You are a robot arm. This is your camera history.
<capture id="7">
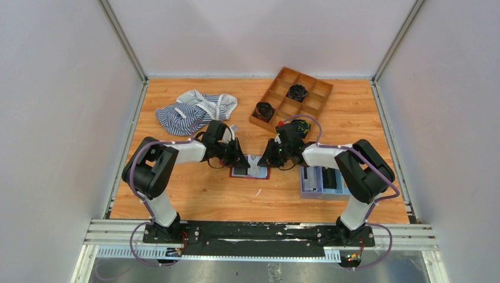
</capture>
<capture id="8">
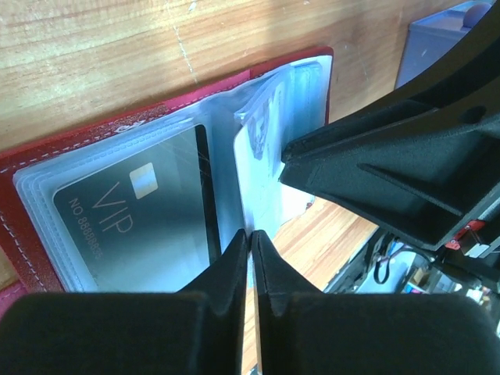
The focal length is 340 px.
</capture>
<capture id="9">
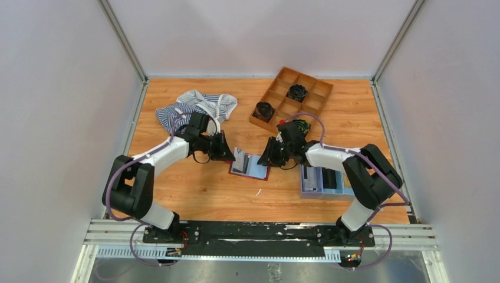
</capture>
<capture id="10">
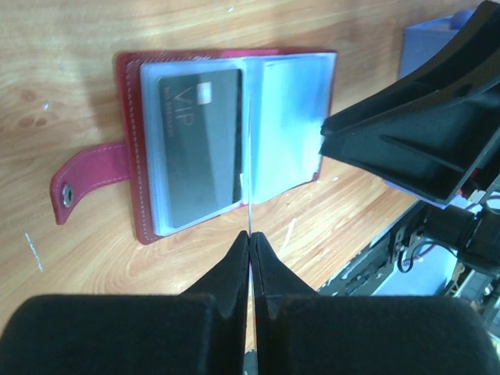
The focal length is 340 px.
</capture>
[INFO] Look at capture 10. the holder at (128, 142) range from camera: 16.6 cm
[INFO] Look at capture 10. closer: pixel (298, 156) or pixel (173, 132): Pixel (173, 132)
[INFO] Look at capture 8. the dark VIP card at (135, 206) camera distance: 11.5 cm
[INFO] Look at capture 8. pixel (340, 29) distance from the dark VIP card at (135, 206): 14.1 cm
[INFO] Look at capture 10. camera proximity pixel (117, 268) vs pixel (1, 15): Pixel (1, 15)
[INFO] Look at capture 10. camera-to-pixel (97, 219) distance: 17.4 cm
